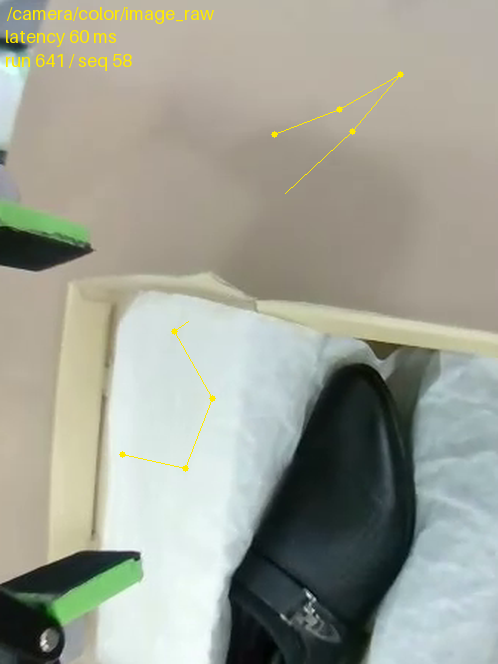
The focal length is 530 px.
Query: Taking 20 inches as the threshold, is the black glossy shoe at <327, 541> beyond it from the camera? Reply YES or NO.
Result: NO.
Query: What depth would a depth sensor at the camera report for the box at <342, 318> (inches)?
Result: Its depth is about 11.6 inches.
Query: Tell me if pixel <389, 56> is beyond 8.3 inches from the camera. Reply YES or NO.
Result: YES.
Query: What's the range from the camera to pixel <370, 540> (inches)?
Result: The depth is 11.5 inches.
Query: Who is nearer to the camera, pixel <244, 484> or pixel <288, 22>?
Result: It looks like pixel <244, 484> is nearer.
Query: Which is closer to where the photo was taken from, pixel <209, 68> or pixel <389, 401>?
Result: Pixel <389, 401> is in front.
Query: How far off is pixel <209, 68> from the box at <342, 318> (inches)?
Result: Just about 11.9 inches.
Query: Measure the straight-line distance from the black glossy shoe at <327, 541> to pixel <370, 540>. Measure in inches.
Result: 1.0 inches
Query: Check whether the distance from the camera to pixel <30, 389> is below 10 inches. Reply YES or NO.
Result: NO.
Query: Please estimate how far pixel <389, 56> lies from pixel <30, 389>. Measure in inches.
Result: Estimated: 18.2 inches.
